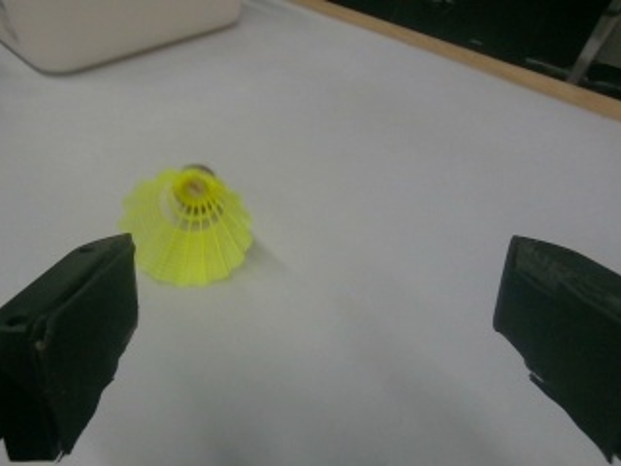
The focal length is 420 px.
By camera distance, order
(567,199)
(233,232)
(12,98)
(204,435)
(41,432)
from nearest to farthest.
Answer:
(41,432), (204,435), (233,232), (567,199), (12,98)

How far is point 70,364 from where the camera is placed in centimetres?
6.4

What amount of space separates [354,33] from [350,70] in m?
0.096

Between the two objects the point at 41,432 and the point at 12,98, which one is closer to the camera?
the point at 41,432

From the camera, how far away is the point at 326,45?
45.6cm

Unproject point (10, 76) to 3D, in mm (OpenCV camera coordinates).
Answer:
(-272, -142, 358)

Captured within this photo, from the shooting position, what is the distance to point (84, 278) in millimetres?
70

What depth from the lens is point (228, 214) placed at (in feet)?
0.745

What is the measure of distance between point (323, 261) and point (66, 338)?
0.604 feet

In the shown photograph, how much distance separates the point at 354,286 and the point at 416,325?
0.037m

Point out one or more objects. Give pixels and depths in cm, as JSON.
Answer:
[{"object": "shuttlecock", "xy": [189, 232], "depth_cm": 22.6}]

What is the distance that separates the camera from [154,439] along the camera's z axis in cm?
16.5

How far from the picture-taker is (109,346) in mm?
76

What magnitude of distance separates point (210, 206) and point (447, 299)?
137 millimetres

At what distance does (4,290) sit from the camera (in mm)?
204

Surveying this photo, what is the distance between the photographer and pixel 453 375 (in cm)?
20.1

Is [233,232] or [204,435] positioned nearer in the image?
[204,435]

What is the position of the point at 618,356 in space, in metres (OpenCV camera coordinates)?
(0.045, 0.018, 0.066)
